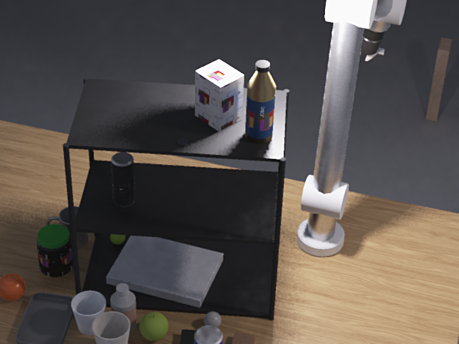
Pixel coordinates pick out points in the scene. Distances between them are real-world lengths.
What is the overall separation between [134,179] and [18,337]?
478 millimetres

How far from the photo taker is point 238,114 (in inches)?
97.92

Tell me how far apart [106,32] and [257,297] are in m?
2.434

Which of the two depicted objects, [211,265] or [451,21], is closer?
[211,265]

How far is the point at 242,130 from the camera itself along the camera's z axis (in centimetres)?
247.4

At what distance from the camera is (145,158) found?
10.516 feet

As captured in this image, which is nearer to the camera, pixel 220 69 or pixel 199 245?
pixel 220 69

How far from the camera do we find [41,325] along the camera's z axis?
8.797ft

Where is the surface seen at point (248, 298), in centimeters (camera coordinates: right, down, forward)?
(4.8, 32.0, 276.0)

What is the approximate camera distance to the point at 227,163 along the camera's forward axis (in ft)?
13.828

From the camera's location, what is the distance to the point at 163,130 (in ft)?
8.091

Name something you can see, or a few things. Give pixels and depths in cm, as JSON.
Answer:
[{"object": "box", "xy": [166, 269], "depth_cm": 279.7}, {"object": "ball", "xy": [212, 319], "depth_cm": 266.3}]

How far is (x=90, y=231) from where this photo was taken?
2.578 meters

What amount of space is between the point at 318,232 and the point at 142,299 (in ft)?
1.636

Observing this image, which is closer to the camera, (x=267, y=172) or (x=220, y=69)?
(x=220, y=69)

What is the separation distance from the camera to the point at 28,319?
2.693 m

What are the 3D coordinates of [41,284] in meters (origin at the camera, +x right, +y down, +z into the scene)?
(-0.482, 0.289, 2.792)

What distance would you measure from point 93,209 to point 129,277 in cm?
23.8
